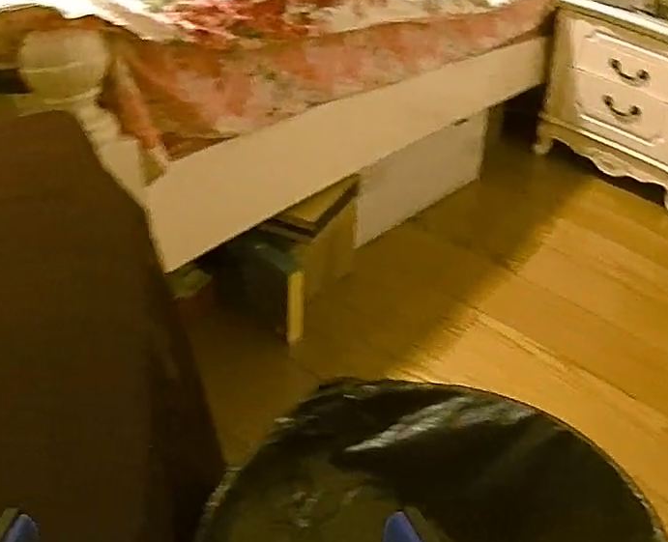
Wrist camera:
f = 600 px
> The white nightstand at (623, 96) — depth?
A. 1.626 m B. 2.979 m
A.
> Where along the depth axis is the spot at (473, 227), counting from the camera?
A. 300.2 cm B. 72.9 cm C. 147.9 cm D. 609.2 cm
C.
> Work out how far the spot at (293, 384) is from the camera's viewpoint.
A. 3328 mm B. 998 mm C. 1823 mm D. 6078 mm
B.
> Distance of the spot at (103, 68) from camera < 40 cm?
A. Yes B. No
B.
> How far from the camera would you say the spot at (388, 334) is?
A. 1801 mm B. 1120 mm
B.
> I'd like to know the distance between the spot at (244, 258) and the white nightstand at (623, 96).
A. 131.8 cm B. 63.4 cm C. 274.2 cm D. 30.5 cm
A.
